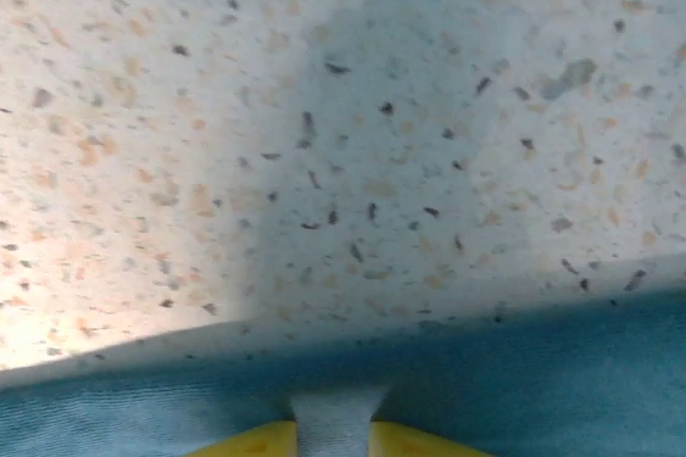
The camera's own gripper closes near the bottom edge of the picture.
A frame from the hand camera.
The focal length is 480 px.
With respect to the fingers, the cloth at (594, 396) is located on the right.
